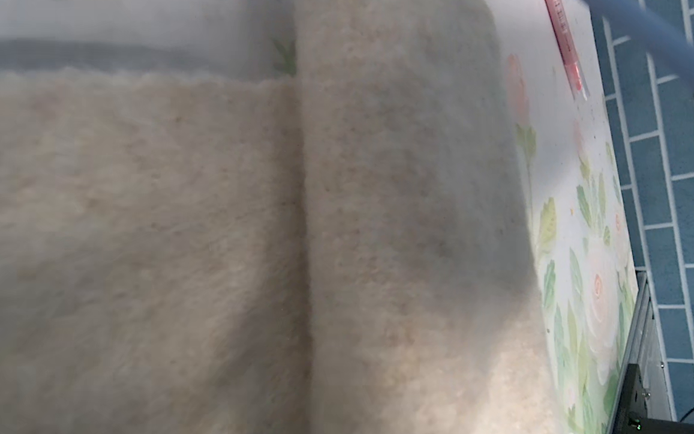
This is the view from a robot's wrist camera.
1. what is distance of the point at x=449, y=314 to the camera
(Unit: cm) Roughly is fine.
10
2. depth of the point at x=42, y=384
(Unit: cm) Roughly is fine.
7
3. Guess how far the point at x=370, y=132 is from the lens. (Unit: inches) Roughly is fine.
4
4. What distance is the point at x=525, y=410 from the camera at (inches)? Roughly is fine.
5
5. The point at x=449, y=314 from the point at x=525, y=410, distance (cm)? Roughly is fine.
5
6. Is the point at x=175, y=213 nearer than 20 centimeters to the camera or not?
Yes.
